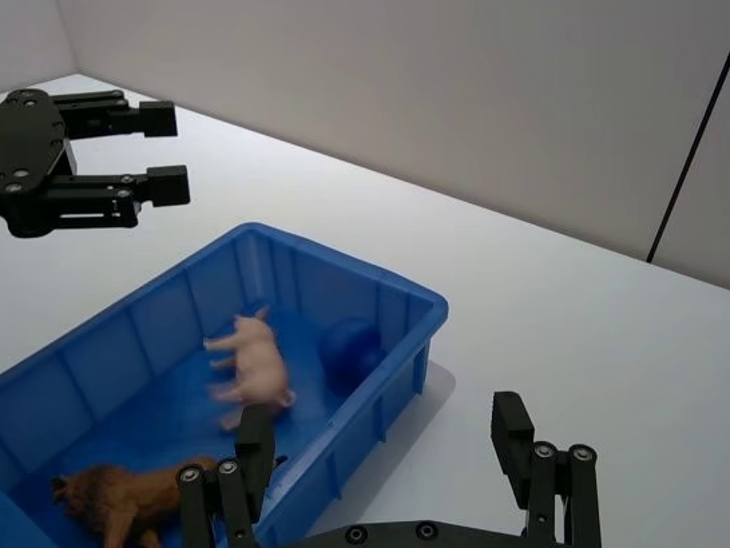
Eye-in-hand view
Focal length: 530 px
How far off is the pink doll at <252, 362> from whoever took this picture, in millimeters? 344mm
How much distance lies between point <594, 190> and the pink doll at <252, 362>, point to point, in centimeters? 34.9cm
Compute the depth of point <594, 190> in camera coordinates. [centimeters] 48.9cm
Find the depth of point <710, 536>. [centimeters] 28.2cm
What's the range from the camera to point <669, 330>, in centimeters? 40.9cm
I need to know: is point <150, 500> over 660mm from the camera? no
